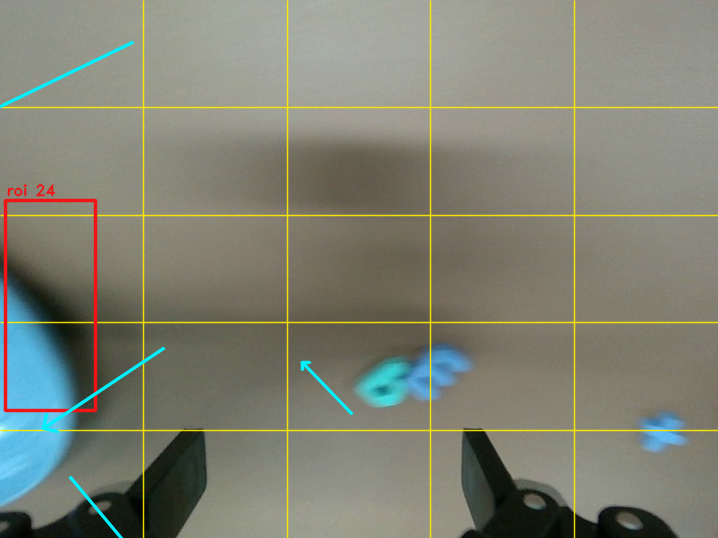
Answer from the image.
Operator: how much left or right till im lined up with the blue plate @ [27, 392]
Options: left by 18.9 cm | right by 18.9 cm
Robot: left by 18.9 cm
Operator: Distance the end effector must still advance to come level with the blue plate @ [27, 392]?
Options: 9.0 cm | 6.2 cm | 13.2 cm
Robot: 9.0 cm
